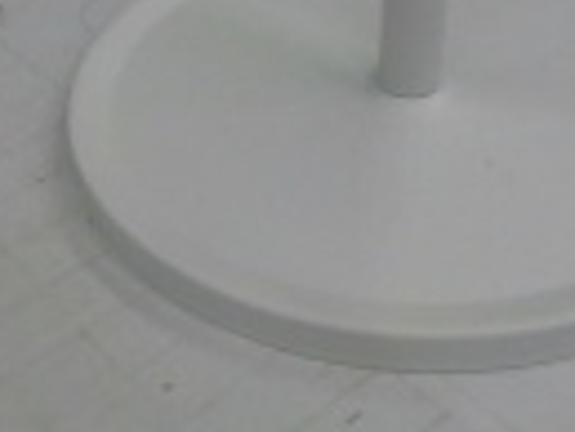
Measured from the camera, is point column 296, row 362 farther than point column 216, row 131? (yes/no)
no
From the camera, how far is point column 323, row 175? Round it.
approx. 27 centimetres
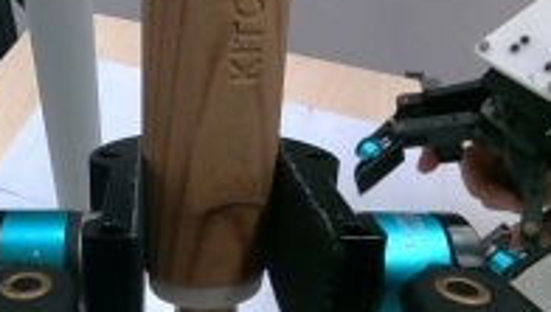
Measured from the camera, is point column 52, row 88 farther than point column 23, row 119? (yes/no)
no
From the camera, how far is point column 428, row 57? Round it.
approx. 176 centimetres
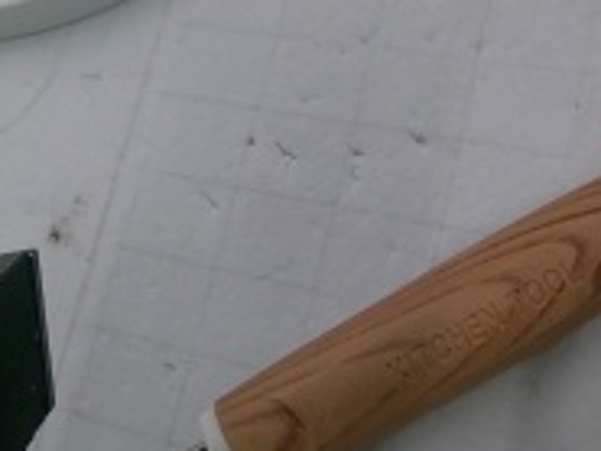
Measured from the camera, is point column 462, row 238 farther than point column 43, row 30? (yes/no)
no
From the camera, how far is point column 466, row 345? Round it.
approx. 13 centimetres
